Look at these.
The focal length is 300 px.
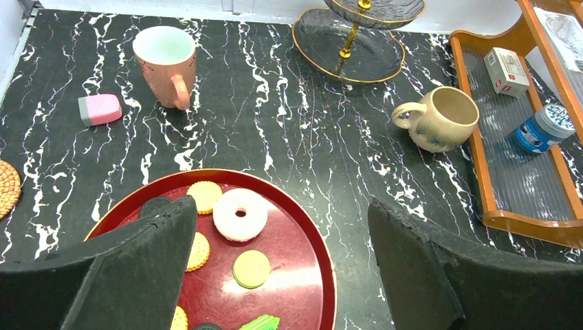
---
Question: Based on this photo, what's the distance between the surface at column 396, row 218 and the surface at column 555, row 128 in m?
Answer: approx. 0.585 m

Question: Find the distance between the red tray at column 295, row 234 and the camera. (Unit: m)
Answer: approx. 0.405 m

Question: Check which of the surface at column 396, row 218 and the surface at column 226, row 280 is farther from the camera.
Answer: the surface at column 226, row 280

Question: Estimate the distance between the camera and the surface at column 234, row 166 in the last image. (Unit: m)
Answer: approx. 0.448 m

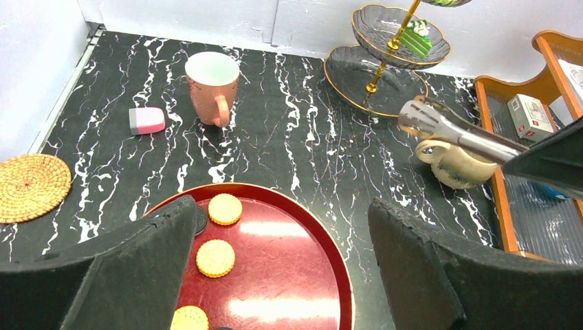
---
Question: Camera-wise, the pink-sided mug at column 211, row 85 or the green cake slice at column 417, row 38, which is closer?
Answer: the pink-sided mug

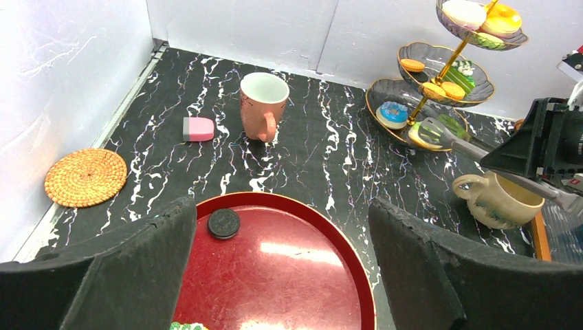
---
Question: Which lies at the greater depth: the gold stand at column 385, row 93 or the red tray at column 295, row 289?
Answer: the gold stand

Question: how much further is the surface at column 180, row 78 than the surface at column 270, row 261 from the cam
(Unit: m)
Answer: approx. 0.211 m

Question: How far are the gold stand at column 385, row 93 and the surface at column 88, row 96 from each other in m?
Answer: approx. 0.609 m

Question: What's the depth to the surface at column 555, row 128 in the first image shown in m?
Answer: approx. 0.506 m

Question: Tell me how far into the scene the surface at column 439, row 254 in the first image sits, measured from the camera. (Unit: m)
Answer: approx. 0.081 m

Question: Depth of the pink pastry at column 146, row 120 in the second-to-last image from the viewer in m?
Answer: approx. 0.475 m

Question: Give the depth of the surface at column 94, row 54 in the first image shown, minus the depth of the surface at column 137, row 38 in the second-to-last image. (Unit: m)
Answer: -0.112 m

